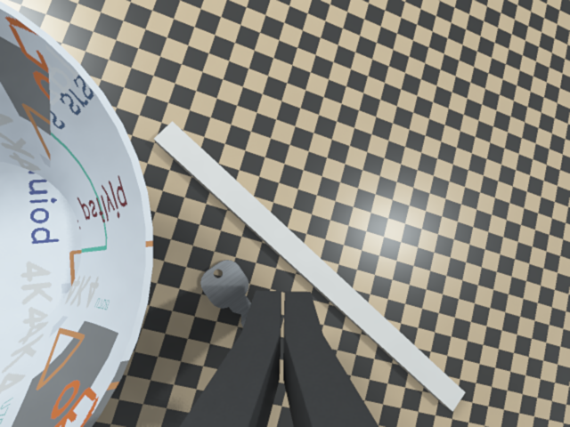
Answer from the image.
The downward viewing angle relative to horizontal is 77°.
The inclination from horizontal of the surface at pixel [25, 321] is 0°.
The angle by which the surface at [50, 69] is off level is 62°.
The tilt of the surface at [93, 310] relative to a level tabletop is 59°.
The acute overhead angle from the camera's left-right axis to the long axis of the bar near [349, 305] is 42°.
